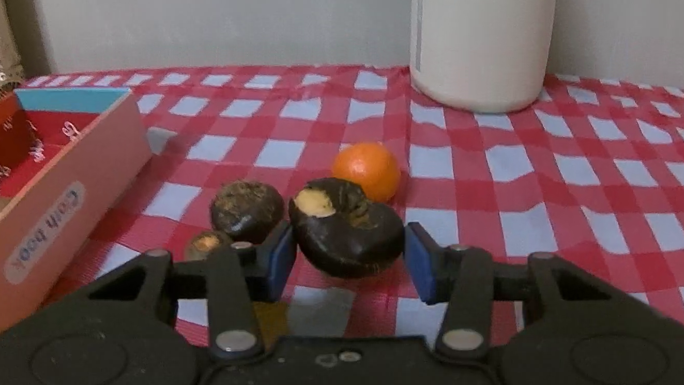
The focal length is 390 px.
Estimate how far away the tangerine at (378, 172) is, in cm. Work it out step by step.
Real size: about 3.8 cm
Endpoints: (340, 149), (399, 186)
Size in pixels = sqrt((399 - 340)^2 + (186 - 149)^2) = 70 px
Distance from the camera = focal length * real size / size in pixels = 390 * 3.8 / 70 = 21.2 cm
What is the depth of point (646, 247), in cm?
17.4
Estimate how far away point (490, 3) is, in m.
0.267
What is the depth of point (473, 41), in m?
0.285
